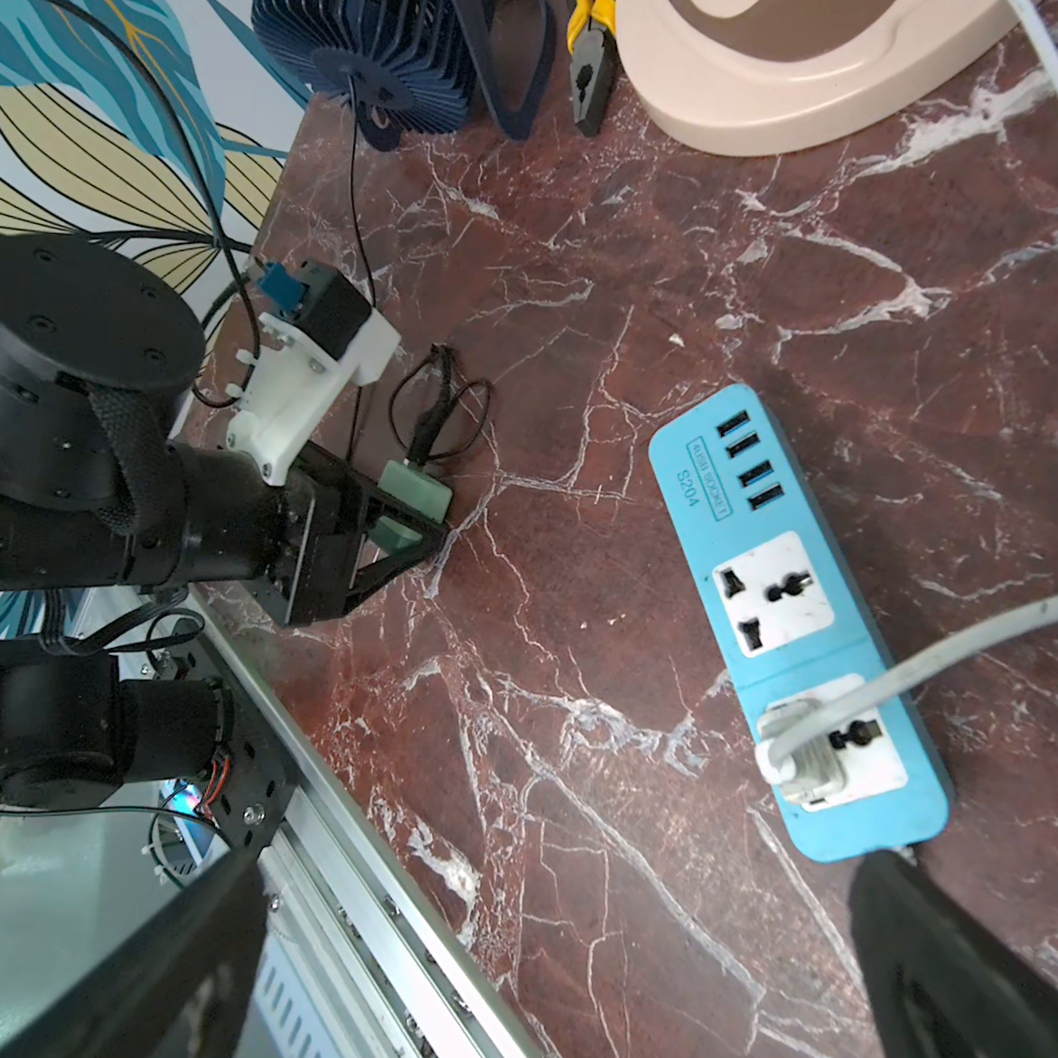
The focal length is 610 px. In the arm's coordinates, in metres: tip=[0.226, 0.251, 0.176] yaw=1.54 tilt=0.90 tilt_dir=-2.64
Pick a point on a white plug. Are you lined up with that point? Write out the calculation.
White plug: at (800, 760)
Spot straight below the gripper: (777, 797)
Error right in the picture: about 0.009 m
Error up in the picture: about 0.011 m
Picture right, in the arm's axes = (cos(yaw), sin(yaw)) = (cos(1.54), sin(1.54)) = (0.031, 1.000)
Picture up, in the arm's axes = (-sin(yaw), cos(yaw)) = (-1.000, 0.031)
Move = error right * picture right + error up * picture up = 0.009 * (0.031, 1.000) + 0.011 * (-1.000, 0.031) = (-0.011, 0.009) m
Goal = tip + move = (0.226, 0.251) + (-0.011, 0.009) = (0.215, 0.260) m
Distance to move = sqrt((-0.011)^2 + 0.009^2) = 0.014 m
Lined up (within 0.02 m)? 0.014 < 0.02, so yes
